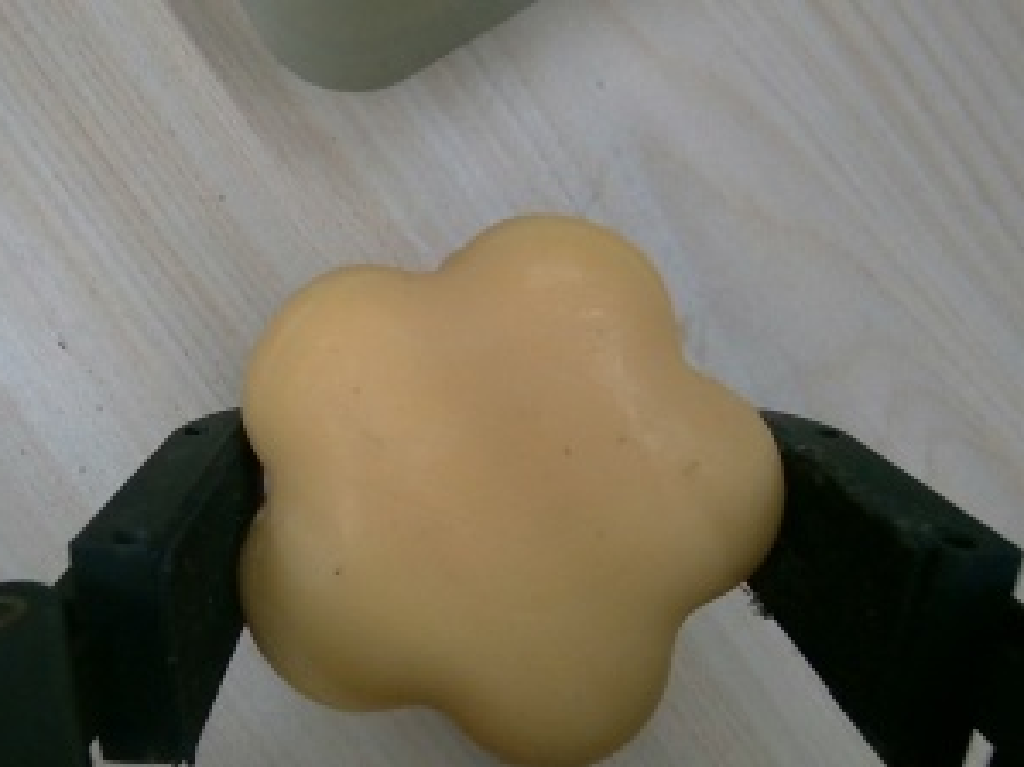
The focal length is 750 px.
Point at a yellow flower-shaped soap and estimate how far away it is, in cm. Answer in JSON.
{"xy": [522, 477], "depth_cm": 7.5}
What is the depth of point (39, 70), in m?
0.146
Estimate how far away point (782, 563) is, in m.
0.087
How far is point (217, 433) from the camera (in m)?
0.088
